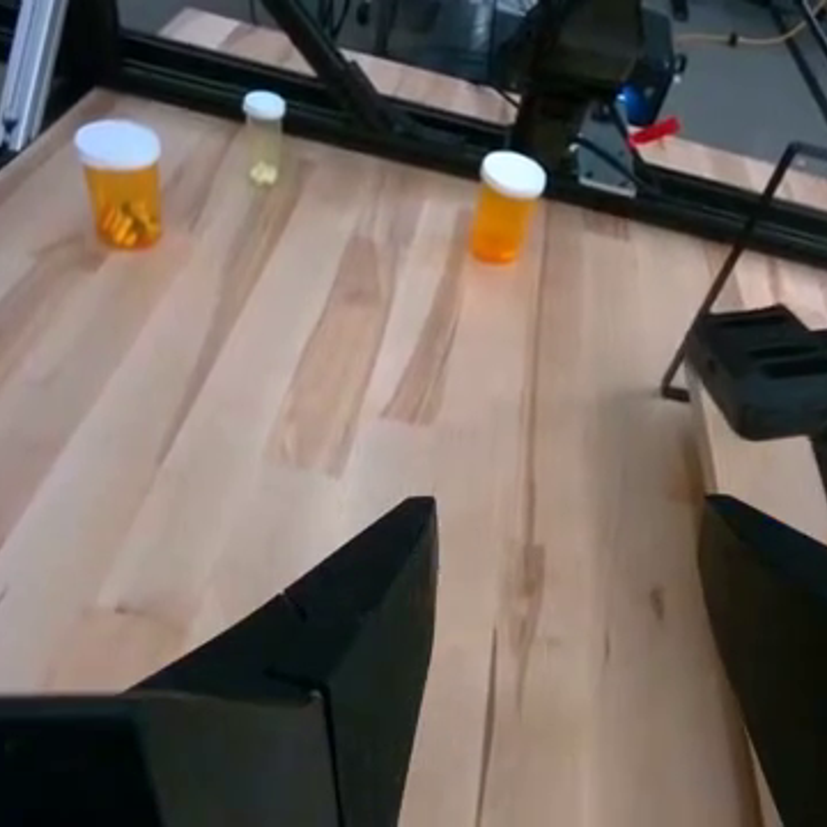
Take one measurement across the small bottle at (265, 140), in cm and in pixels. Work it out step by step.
Actual size ≈ 6.5 cm
Endpoints: (265, 93), (265, 184)
Size in pixels = 184 - 93 = 91 px
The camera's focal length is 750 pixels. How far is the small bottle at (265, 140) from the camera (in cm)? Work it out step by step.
Depth = focal length · actual size / size in pixels = 750 · 6.5 / 91 = 53.6 cm
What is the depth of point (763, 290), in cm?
61.8
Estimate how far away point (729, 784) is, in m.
0.327
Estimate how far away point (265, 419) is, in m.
0.404
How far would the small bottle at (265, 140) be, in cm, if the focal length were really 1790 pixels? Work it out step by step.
Depth = focal length · actual size / size in pixels = 1790 · 6.5 / 91 = 127.9 cm
